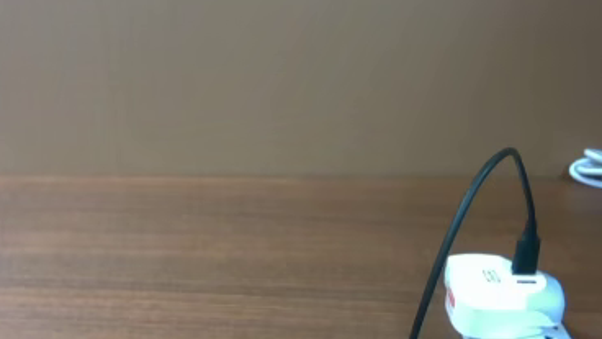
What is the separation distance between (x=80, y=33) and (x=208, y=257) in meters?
0.299

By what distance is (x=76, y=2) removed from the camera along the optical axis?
0.568m

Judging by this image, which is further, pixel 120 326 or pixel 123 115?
pixel 123 115

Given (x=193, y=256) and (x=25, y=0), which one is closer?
(x=193, y=256)

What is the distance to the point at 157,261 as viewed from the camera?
1.541 feet

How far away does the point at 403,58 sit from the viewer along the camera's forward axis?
590 mm

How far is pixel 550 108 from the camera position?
0.611 m

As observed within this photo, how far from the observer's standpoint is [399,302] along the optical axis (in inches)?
16.37

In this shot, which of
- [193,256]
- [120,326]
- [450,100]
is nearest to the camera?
[120,326]

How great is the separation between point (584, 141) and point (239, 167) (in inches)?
15.92

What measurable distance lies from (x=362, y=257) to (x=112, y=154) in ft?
1.126

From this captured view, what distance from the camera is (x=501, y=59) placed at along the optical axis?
59.0 cm

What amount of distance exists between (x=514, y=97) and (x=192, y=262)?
15.68 inches

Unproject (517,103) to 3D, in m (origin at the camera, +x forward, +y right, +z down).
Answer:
(0.609, 0.243, -0.073)

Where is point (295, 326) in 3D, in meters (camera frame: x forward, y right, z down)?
(0.387, -0.005, 0.116)

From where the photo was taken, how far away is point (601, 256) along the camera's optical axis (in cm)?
47.9

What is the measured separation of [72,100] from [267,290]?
351 mm

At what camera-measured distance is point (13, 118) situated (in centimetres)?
62.2

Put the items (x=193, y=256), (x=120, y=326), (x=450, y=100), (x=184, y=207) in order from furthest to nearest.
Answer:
(x=450, y=100) > (x=184, y=207) > (x=193, y=256) > (x=120, y=326)

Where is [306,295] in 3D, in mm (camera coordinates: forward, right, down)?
(424, 4, 102)

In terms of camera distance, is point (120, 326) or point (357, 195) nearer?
point (120, 326)

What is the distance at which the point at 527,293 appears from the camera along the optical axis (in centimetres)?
33.4

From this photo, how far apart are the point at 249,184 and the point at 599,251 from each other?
0.362m
